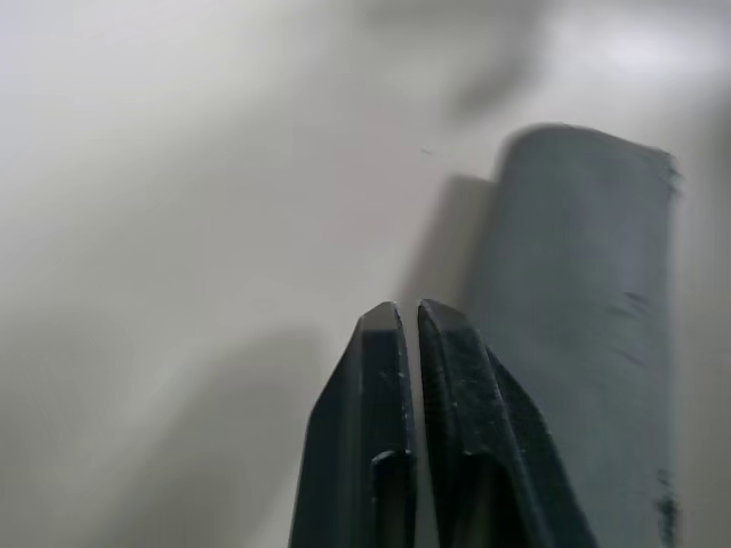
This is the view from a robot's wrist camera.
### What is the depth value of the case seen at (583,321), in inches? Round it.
4

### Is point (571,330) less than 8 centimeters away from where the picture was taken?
Nope

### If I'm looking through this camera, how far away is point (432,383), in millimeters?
73

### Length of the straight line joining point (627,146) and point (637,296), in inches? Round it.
2

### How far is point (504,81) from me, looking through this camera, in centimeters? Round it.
21

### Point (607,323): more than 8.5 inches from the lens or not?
Nope

